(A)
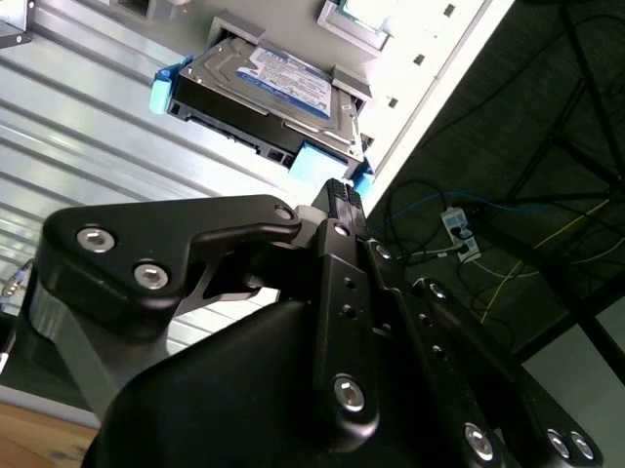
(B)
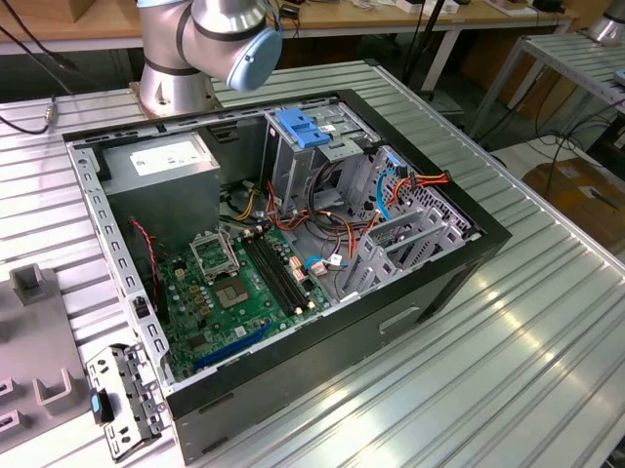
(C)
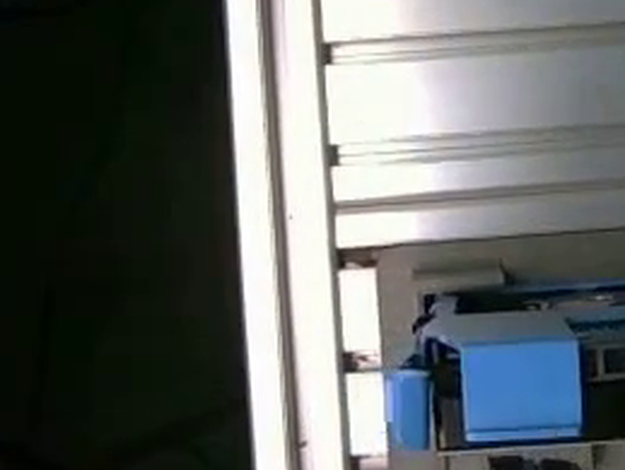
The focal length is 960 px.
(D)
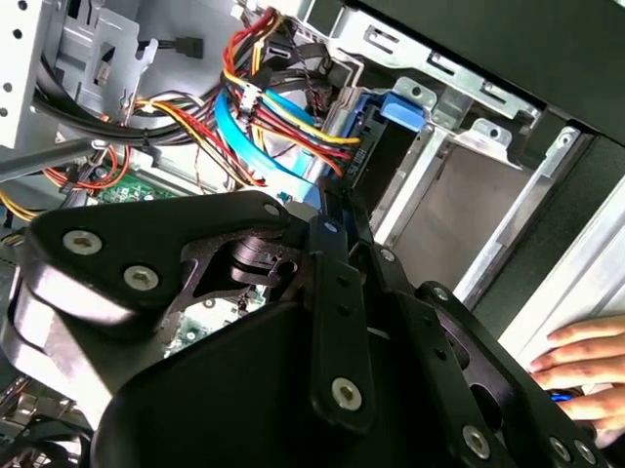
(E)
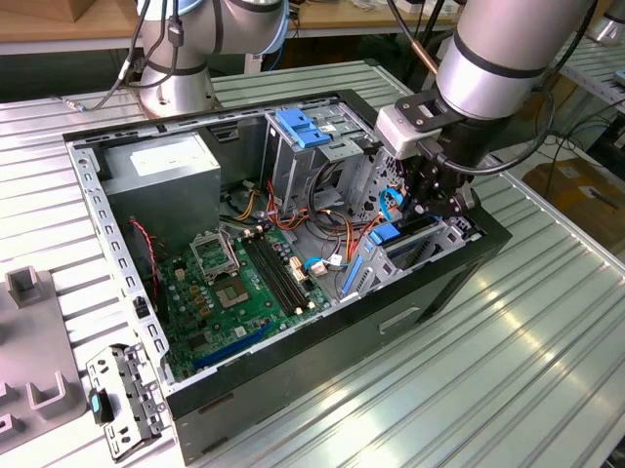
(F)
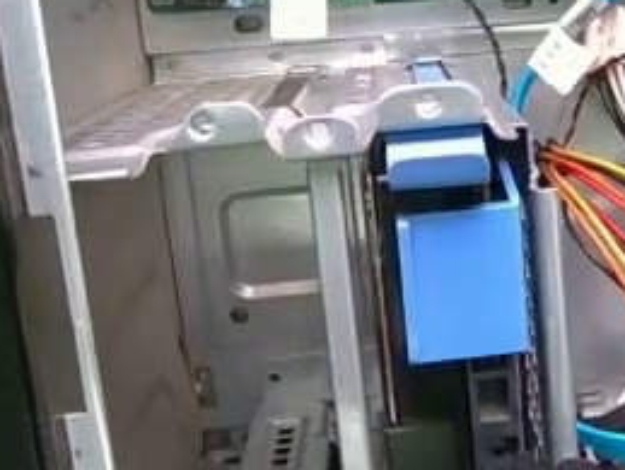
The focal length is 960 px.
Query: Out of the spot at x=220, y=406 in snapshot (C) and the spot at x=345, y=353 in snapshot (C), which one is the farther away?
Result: the spot at x=220, y=406 in snapshot (C)
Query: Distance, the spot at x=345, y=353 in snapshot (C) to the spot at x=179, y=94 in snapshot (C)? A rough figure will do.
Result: roughly 90 cm
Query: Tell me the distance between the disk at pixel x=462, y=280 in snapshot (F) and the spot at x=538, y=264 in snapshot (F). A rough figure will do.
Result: roughly 2 cm
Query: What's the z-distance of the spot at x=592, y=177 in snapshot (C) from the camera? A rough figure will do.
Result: roughly 36 cm
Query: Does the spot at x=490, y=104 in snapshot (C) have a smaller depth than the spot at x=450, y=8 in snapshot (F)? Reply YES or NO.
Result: NO
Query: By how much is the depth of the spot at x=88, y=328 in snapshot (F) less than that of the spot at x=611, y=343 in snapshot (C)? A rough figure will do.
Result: 5 cm
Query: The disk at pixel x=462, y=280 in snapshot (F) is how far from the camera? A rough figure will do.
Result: roughly 16 cm
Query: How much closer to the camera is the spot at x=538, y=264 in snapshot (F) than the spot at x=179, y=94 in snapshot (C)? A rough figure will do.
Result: 106 cm
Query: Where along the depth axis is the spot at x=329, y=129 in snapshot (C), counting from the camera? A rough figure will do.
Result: roughly 37 cm
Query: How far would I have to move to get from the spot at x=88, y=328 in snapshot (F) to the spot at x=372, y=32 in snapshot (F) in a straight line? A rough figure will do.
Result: roughly 17 cm
